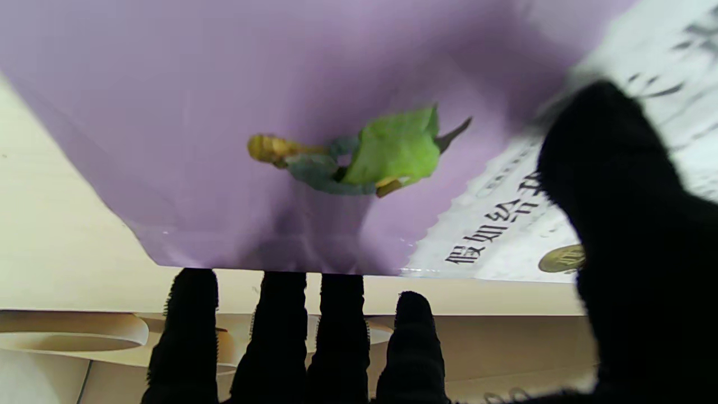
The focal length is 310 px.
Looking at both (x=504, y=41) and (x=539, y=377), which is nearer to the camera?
(x=504, y=41)

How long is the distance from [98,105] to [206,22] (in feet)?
0.16

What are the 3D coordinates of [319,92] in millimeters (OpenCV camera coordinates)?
(-8, -33, 92)

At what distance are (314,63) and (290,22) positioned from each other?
0.039 feet

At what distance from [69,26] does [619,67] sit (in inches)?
5.86

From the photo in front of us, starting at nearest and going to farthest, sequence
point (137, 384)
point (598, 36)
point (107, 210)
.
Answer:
point (598, 36)
point (107, 210)
point (137, 384)

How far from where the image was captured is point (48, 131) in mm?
114

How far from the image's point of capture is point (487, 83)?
3.52 inches

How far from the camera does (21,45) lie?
3.30 inches

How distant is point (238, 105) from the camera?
0.312 feet

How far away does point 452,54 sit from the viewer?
0.08m

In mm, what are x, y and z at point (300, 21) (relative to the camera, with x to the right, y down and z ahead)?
(-12, -46, 78)

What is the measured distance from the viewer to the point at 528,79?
8.8cm

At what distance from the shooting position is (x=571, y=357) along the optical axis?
50.3cm

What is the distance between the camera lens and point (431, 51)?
83mm

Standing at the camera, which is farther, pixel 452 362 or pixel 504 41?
pixel 452 362

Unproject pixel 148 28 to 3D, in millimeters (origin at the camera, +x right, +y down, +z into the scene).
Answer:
(-51, -45, 79)

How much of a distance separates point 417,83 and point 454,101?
1.4 centimetres

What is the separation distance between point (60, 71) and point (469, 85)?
0.12 metres

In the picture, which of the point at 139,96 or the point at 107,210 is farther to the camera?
the point at 107,210

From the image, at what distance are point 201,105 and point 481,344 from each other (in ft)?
1.80

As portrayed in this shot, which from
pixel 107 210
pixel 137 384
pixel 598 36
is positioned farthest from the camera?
pixel 137 384

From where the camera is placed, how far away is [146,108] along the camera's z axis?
9.6cm
